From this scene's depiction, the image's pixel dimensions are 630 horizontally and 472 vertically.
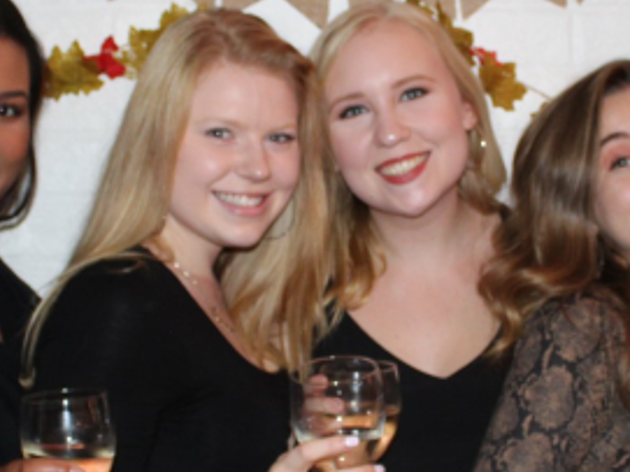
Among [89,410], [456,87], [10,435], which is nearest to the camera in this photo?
[89,410]

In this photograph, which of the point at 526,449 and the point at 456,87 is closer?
the point at 526,449

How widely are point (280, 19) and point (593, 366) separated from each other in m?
1.12

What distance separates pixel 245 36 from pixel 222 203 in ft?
0.90

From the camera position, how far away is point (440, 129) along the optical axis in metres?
2.02

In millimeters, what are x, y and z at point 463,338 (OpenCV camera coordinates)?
(259, 178, 1999)

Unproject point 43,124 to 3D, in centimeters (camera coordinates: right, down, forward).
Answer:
(-58, -24, 252)

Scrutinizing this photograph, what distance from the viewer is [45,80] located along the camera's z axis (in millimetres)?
2050

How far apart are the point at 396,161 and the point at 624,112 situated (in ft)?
1.29

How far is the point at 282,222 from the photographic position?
2.07m

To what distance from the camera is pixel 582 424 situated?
1.70 meters

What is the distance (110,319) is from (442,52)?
0.82m

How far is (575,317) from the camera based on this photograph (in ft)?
5.77

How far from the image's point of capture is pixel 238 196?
185 centimetres

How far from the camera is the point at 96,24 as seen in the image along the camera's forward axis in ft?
8.23

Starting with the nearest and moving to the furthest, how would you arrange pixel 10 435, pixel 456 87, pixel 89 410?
pixel 89 410, pixel 10 435, pixel 456 87

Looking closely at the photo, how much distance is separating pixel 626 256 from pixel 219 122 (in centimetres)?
73

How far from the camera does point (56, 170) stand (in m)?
2.52

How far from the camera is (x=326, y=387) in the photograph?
148 cm

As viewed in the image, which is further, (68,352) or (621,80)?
(621,80)

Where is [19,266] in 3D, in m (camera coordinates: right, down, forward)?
(-0.63, 0.07, 2.54)

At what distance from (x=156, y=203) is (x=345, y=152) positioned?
0.38m
